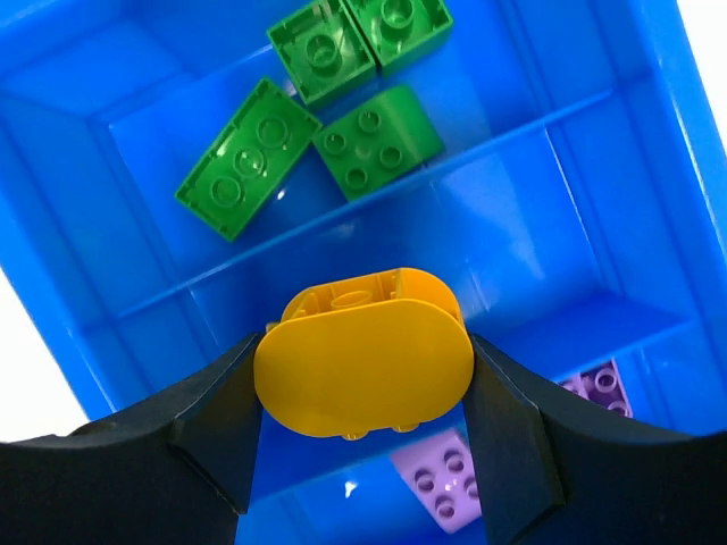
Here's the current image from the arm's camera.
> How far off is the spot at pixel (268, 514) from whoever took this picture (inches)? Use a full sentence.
Along the camera's viewing axis, the spot at pixel (268, 514) is 3.1 in out.
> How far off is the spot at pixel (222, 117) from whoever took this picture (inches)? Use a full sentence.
Along the camera's viewing axis, the spot at pixel (222, 117) is 7.7 in out.
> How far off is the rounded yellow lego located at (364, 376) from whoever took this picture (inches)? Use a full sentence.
Along the camera's viewing axis, the rounded yellow lego located at (364, 376) is 4.7 in out.
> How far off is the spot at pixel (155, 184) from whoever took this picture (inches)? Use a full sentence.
Along the camera's viewing axis, the spot at pixel (155, 184) is 7.9 in out.
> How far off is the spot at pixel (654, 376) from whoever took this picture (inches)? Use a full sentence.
Along the camera's viewing axis, the spot at pixel (654, 376) is 7.7 in out.
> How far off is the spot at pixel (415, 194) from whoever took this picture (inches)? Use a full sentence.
Along the camera's viewing axis, the spot at pixel (415, 194) is 7.9 in out.
